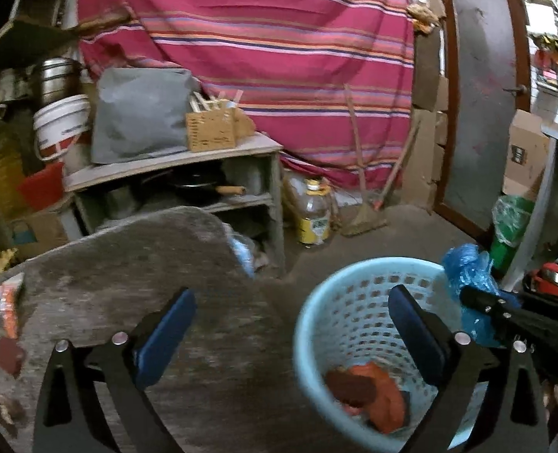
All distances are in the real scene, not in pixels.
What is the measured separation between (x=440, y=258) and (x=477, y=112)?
2.955 feet

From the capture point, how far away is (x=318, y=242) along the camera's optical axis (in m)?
1.142

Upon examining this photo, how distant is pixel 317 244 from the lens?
114.4 cm

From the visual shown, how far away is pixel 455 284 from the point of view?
6.72 inches

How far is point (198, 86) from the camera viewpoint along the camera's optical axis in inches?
28.99

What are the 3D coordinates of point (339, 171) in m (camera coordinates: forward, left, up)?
(1.305, -0.340, 0.312)

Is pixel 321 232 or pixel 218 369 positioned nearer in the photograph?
pixel 218 369

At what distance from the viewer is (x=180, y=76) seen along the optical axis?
0.628 meters

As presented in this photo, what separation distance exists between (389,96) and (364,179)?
547mm

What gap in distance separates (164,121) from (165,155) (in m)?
0.118

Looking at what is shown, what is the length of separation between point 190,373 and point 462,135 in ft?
5.365

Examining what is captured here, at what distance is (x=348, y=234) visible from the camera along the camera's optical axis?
4.108 ft

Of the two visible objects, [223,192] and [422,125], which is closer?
[223,192]

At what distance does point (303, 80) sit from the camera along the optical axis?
1.001 meters

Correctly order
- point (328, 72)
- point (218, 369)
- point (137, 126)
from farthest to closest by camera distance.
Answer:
1. point (328, 72)
2. point (137, 126)
3. point (218, 369)

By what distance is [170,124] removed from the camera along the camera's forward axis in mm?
682

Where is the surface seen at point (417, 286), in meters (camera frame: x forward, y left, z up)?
(0.288, -0.193, -0.086)

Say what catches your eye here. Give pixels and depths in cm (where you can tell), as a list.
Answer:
- orange-and-white wrapper (9, 305)
- bag (466, 270): 16.2 cm
- dark red scrap (6, 357)
